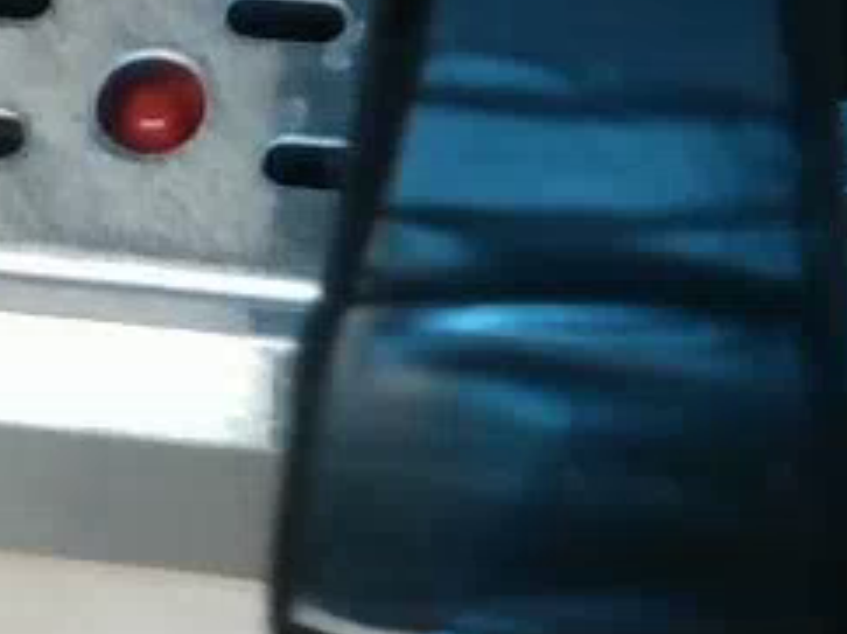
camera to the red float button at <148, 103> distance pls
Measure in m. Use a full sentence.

Seen from the camera, the red float button at <148, 103> lies at a depth of 0.217 metres.

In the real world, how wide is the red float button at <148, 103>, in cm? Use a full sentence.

For the red float button at <148, 103>, the width is 1.1 centimetres.

